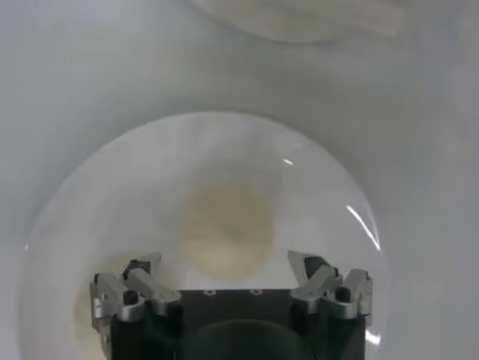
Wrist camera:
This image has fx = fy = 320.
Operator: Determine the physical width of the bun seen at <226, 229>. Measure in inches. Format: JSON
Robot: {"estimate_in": 3.1}
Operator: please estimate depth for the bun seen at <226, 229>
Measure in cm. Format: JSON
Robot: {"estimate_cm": 28.1}
